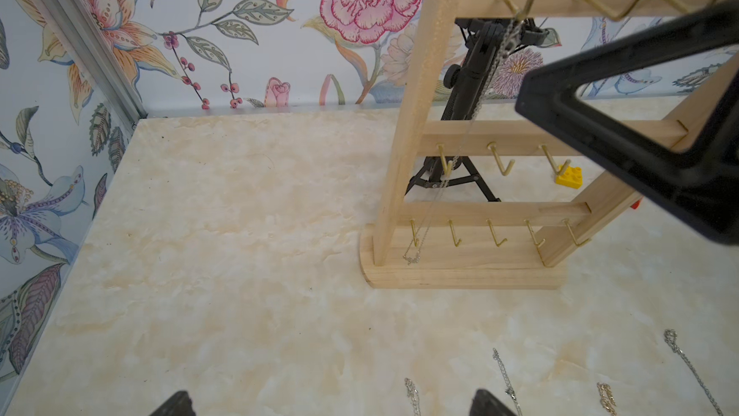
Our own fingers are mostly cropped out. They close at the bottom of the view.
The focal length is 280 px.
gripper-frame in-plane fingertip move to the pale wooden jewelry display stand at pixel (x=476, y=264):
right by 6.9 in / down by 3.5 in
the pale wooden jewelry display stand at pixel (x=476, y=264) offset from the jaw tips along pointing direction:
9.4 in
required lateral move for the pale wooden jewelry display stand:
right
